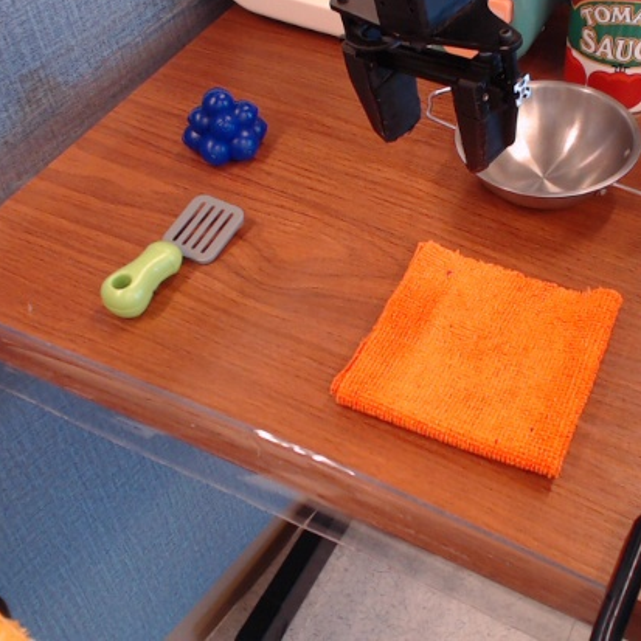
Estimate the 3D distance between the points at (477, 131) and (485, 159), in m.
0.02
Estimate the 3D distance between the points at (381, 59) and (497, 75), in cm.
6.5
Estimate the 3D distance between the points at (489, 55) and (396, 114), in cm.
7.5
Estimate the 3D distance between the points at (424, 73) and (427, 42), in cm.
2.6
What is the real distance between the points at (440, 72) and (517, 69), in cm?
3.3
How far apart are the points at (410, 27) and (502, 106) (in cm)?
4.9
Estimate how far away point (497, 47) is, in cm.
36.4
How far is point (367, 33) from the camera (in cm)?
41.6
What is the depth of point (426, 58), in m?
0.40
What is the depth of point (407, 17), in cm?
38.0
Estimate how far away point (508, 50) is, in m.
0.36
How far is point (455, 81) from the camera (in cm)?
39.6
